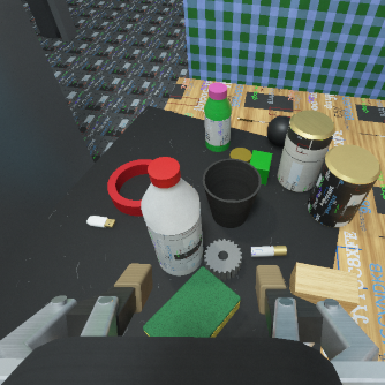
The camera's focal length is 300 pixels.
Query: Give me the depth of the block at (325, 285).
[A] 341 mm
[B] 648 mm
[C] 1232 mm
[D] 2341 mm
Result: [A] 341 mm
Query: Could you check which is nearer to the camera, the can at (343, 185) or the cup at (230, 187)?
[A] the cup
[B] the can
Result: [B] the can
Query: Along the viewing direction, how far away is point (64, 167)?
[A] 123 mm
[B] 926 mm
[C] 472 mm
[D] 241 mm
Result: [B] 926 mm
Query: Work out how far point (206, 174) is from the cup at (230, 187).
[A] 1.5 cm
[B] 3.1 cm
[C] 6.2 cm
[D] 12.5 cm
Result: [C] 6.2 cm
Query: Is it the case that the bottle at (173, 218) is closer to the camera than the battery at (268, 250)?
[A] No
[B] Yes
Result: [B] Yes
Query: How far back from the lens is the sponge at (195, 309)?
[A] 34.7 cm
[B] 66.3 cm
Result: [A] 34.7 cm
